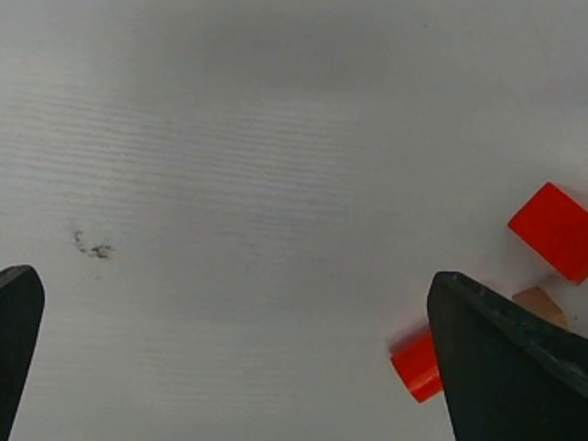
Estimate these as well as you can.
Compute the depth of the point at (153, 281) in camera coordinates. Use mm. Approx. 283 millimetres.
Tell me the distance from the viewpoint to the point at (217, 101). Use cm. Approx. 25.8 centimetres.
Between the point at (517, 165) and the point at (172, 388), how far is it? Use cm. Approx. 17.8 centimetres.
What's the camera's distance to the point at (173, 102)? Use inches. Approx. 10.1 inches.
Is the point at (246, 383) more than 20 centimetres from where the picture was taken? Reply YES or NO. YES.
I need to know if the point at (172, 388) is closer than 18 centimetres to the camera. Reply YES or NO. NO.
